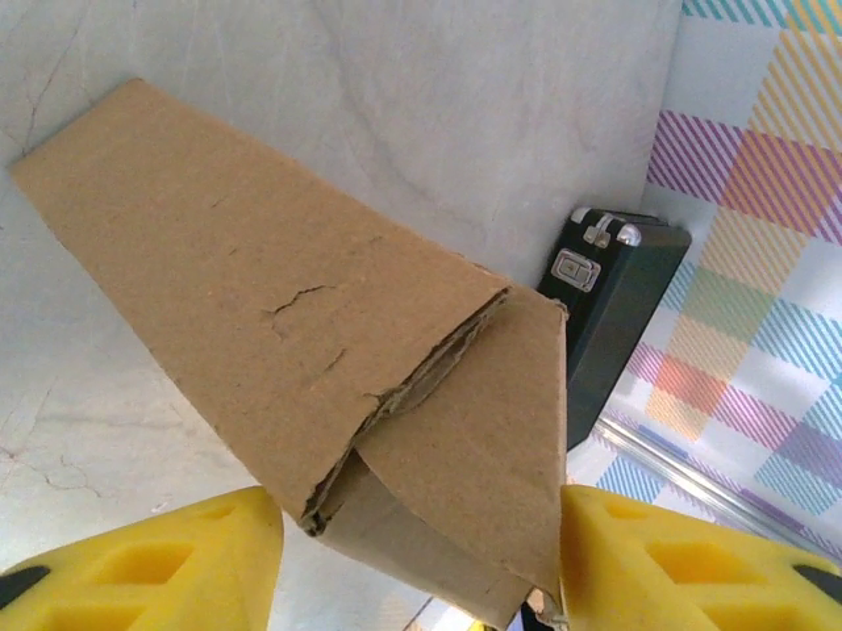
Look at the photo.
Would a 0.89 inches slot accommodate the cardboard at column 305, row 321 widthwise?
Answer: no
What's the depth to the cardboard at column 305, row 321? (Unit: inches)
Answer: 3.7
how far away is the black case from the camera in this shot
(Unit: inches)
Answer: 17.3
